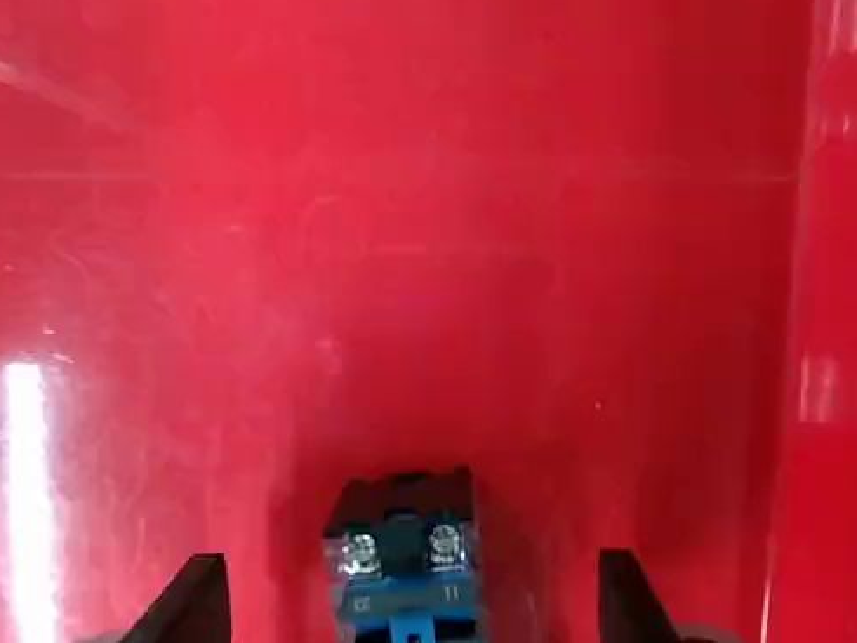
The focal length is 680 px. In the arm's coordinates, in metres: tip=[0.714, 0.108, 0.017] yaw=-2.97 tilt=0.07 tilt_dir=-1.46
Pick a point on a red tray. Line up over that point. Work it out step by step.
Red tray: pixel (421, 167)
Going straight down, the gripper lands at: (419, 562)
Gap right in the image ~ 0.002 m
Gap up in the image ~ 0.092 m
Image right, in the arm's axes = (cos(yaw), sin(yaw)) = (cos(-2.97), sin(-2.97)) = (-0.985, -0.171)
Image up, in the arm's axes = (-sin(yaw), cos(yaw)) = (0.171, -0.985)
Move = gap right * image right + gap up * image up = 0.002 * (-0.985, -0.171) + 0.092 * (0.171, -0.985) = (0.014, -0.091) m
Target = tip + move = (0.714, 0.108) + (0.014, -0.091) = (0.728, 0.017) m
Length of the move = sqrt(0.014**2 + (-0.091)**2) = 0.092 m
Already lined up (within 0.02 m)? 0.092 >= 0.02, so no
